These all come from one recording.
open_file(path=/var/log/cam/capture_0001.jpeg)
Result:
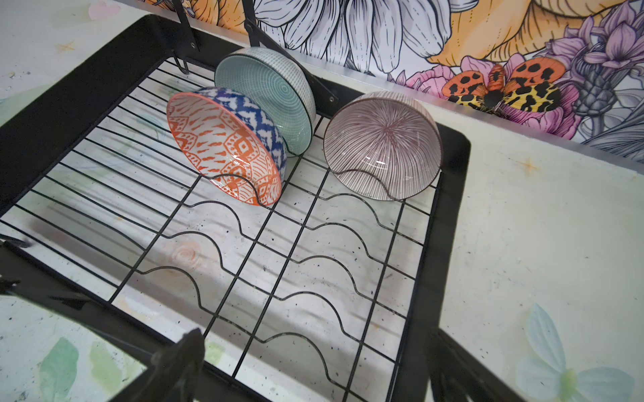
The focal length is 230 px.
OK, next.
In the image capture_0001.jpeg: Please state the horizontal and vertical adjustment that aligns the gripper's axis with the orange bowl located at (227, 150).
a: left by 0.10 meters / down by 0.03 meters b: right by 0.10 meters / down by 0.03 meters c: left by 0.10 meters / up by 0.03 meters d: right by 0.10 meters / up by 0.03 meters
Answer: c
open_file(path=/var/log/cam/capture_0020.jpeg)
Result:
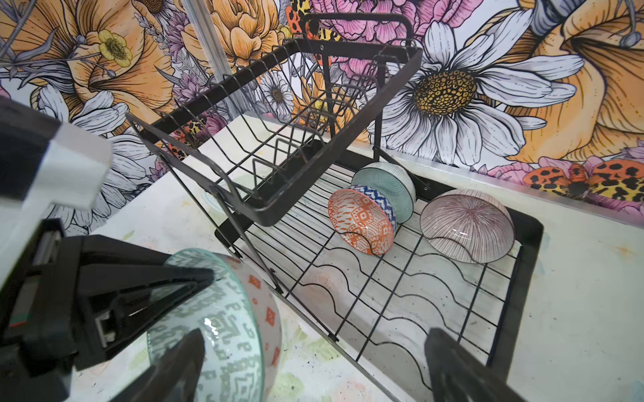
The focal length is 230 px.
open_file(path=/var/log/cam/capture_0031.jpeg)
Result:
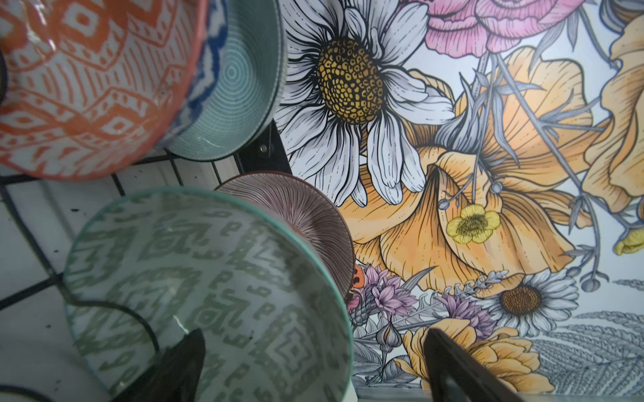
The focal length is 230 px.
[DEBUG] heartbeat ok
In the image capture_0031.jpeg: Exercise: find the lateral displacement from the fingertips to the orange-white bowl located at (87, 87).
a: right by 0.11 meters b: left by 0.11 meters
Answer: b
